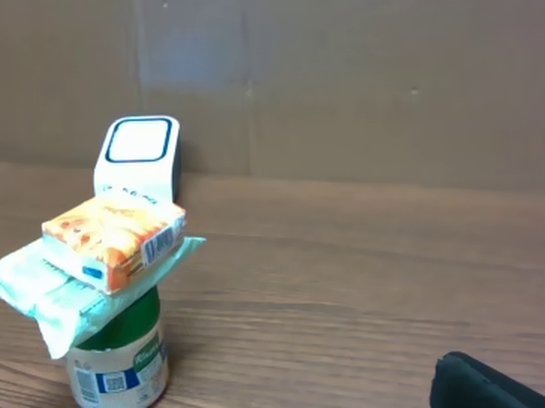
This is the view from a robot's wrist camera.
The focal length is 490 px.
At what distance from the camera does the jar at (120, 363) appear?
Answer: 282 mm.
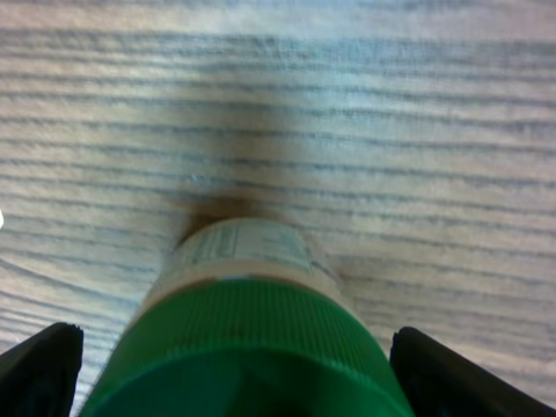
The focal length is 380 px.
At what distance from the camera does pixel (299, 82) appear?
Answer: 131 mm.
